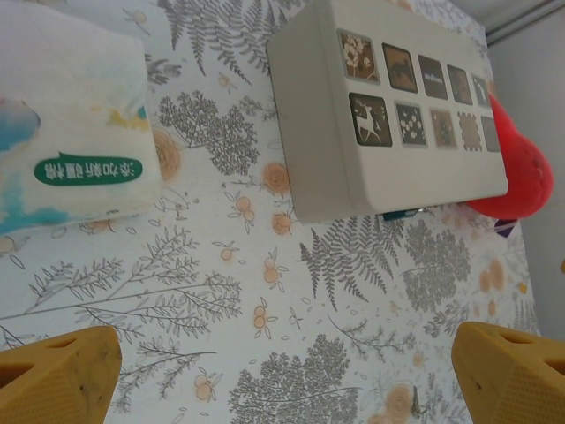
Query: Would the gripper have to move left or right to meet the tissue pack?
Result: Left
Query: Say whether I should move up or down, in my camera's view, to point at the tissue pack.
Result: Up
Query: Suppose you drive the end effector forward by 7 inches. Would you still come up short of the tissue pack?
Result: No
